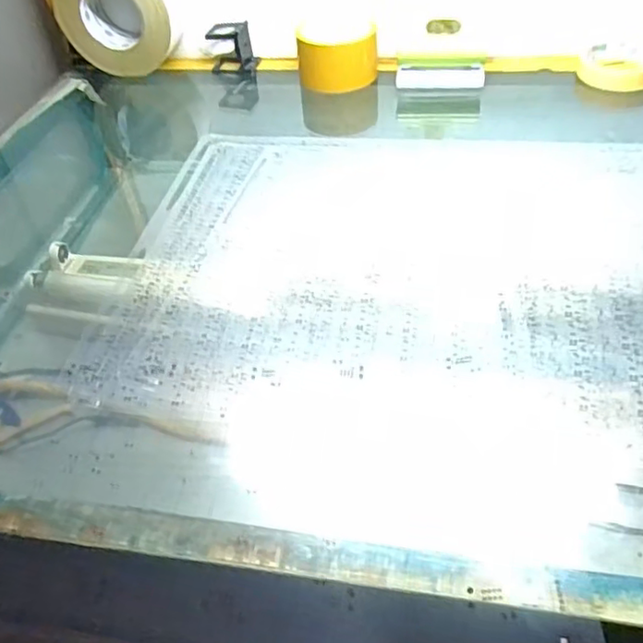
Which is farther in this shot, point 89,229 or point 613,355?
point 89,229

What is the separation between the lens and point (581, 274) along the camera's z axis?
1.476 feet

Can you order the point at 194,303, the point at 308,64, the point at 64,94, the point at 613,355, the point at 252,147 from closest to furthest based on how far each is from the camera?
the point at 613,355, the point at 194,303, the point at 252,147, the point at 308,64, the point at 64,94

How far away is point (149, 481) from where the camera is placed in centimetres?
35.2

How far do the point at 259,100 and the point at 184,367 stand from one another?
0.542 meters

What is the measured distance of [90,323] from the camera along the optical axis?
452 millimetres

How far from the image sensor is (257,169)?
0.591m

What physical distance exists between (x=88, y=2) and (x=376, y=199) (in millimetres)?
483

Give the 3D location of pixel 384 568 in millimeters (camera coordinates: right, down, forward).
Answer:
(33, 128, 311)

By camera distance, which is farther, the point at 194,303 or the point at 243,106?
the point at 243,106

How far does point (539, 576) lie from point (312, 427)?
0.149 meters

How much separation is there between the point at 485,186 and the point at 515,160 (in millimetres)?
52

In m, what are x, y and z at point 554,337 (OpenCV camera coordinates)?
(0.158, 0.011, 0.406)

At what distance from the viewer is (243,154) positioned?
60.9cm

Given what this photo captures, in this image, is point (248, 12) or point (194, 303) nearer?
point (194, 303)

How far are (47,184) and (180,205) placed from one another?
0.363m

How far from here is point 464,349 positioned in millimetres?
398

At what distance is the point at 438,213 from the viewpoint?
524 mm

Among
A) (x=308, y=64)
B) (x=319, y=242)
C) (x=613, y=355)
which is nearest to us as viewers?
(x=613, y=355)

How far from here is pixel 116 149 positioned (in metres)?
0.906

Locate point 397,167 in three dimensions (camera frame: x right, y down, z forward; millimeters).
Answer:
(74, -149, 580)

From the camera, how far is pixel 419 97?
71.6 centimetres

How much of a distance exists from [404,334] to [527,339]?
83mm
